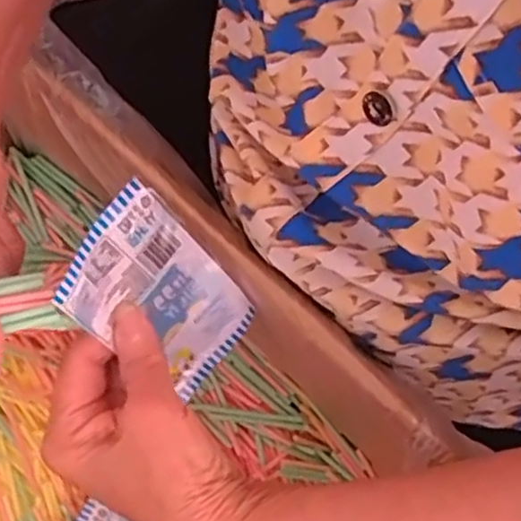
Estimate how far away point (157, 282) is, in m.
0.32
